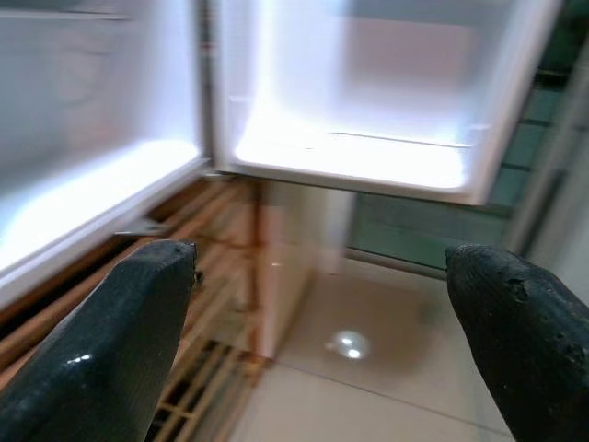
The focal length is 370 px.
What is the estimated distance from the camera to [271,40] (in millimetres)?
568

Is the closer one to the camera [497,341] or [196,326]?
[497,341]

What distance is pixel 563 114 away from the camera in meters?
1.054

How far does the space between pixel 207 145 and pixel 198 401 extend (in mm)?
473

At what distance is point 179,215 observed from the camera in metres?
0.491

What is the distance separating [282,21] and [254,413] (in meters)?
0.833

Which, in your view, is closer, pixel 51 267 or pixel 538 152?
pixel 51 267

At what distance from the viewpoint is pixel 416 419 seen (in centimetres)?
88.0

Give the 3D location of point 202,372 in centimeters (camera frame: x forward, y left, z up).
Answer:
(70.4, 16.7, -29.5)

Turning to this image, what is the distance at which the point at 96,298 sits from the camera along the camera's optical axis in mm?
65

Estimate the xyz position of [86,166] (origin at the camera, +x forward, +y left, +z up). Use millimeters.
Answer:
(529, 291, 71)

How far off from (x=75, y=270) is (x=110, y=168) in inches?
7.87

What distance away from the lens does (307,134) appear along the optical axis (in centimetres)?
63.2

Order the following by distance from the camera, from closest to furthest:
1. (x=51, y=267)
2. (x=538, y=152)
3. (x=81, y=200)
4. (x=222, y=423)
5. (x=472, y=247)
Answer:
(x=472, y=247), (x=51, y=267), (x=81, y=200), (x=222, y=423), (x=538, y=152)

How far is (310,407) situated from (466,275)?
928 millimetres

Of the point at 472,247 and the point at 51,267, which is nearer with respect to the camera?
the point at 472,247

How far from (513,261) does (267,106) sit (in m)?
0.584

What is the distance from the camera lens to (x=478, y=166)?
502mm

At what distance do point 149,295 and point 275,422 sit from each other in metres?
0.928

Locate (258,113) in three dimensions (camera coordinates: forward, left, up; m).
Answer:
(0.619, 0.055, 0.171)

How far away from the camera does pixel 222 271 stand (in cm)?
70.9

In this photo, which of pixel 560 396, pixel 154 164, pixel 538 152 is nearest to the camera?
pixel 560 396

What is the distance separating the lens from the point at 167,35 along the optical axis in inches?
20.90
